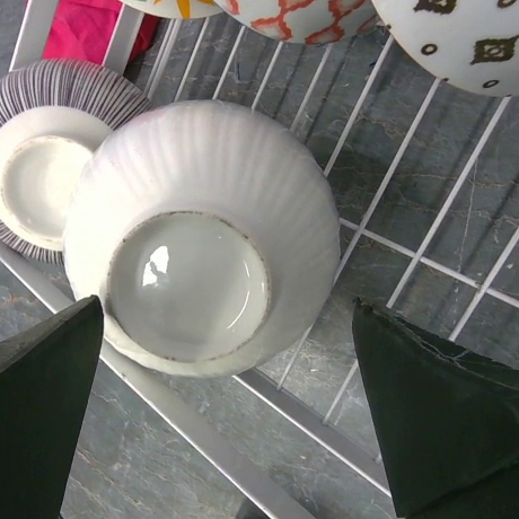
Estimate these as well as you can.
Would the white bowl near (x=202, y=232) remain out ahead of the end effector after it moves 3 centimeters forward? no
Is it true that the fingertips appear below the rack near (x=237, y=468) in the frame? No.
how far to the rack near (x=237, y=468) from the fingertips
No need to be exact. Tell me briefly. The rack near (x=237, y=468) is located 0.05 meters from the end effector's fingertips.
